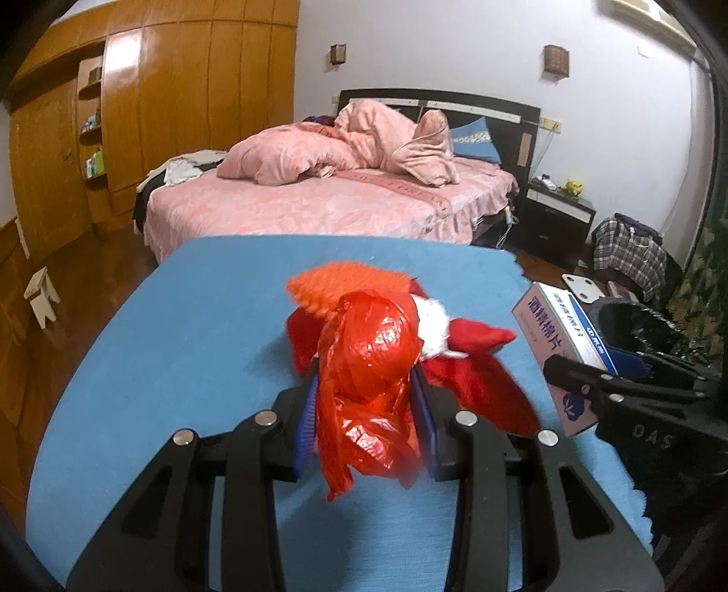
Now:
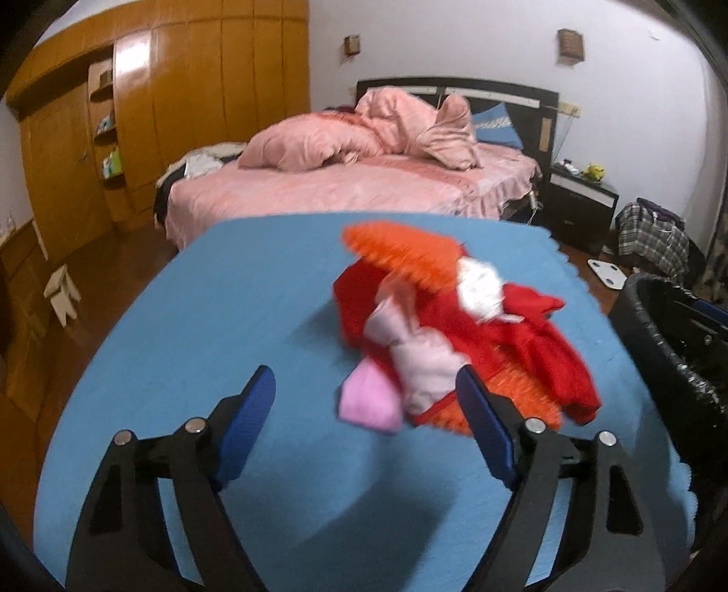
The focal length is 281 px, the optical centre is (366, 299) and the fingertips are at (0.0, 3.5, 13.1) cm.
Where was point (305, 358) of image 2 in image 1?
[261, 386]
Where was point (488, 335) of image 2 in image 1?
[431, 370]
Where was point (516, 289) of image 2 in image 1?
[464, 324]
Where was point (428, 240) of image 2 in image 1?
[378, 278]
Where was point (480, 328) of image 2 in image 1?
[424, 363]
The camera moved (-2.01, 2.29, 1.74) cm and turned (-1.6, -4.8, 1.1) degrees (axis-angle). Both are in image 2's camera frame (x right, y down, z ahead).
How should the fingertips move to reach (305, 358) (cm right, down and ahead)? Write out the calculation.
Same point in image 1: (261, 386)
Lens distortion: too large to triangulate
Depth by eye ≈ 21.2 cm
Right of the camera ≈ -4.8 cm
Down from the camera ≈ 4.6 cm
Offset = (right, down, depth) − fingertips = (-4.8, 4.6, 21.2) − (0.0, 3.5, 13.1) = (-4.8, 1.1, 8.1) cm
Between the fingers? no
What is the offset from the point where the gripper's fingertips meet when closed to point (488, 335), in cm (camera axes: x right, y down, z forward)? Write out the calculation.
Same point in image 1: (431, 370)
Lens distortion: too large to triangulate
Depth by eye ≈ 20.1 cm
Right of the camera ≈ 9.4 cm
Down from the camera ≈ 2.8 cm
Offset = (right, down, depth) − fingertips = (9.4, 2.8, 20.1) − (0.0, 3.5, 13.1) = (9.4, -0.7, 7.0) cm
Between the fingers? no
